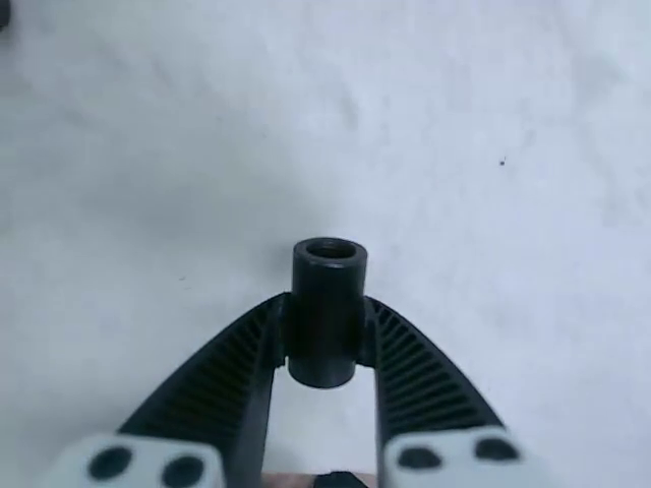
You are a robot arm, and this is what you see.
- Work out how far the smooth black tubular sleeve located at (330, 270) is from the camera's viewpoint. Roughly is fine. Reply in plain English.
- The smooth black tubular sleeve located at (330, 270) is at a depth of 11 cm.
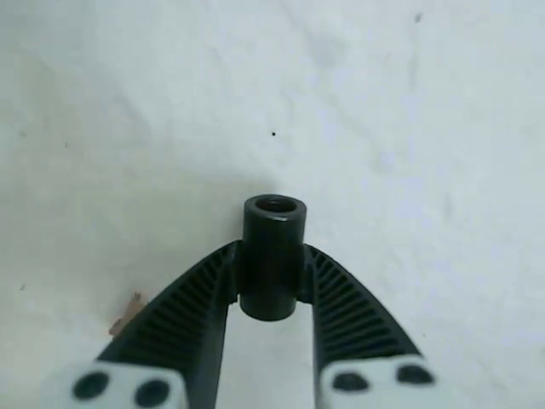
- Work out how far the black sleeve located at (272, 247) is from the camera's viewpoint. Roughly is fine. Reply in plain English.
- The black sleeve located at (272, 247) is at a depth of 11 cm.
